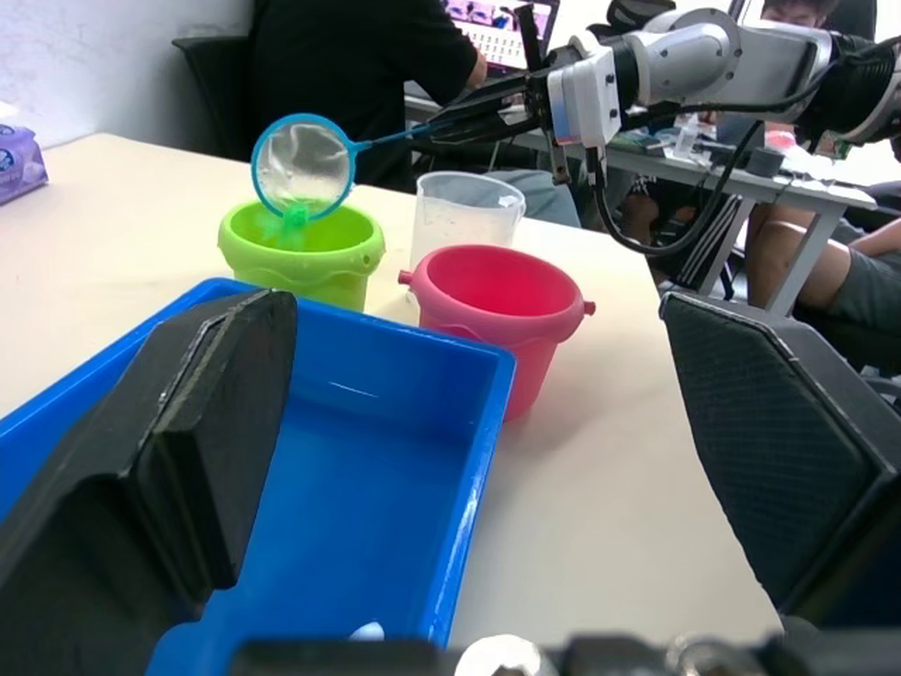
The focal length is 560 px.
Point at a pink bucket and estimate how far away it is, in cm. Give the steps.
Position in the image: (508, 299)
Edges: (447, 248), (549, 360)
Size in pixels = √((549 − 447)² + (360 − 248)²) = 151 px
Actual size ≈ 10.0 cm
Depth = focal length × actual size ÷ size in pixels = 560 × 10.0 ÷ 151 = 37.1 cm
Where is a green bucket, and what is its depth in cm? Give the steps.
Position in the image: (248, 226)
Edges: (222, 225), (377, 265)
Size in pixels = √((377 − 222)² + (265 − 225)²) = 160 px
Actual size ≈ 9.9 cm
Depth = focal length × actual size ÷ size in pixels = 560 × 9.9 ÷ 160 = 34.6 cm
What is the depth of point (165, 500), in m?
0.059
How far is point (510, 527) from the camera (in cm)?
29.5
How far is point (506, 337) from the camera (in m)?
0.312
